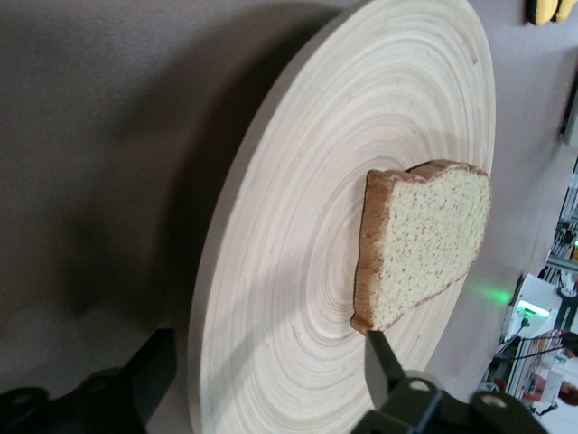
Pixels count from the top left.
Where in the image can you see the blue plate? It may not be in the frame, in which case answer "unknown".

unknown

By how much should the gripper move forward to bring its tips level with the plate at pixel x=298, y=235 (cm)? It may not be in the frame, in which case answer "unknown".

about 1.3 cm

